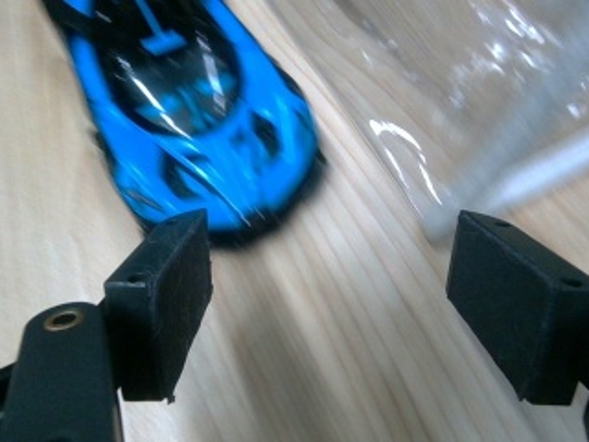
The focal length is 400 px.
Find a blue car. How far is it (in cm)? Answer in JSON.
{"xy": [203, 118], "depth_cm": 12.7}
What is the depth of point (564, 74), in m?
0.164
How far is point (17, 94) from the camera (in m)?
0.169
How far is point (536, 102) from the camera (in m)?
0.157
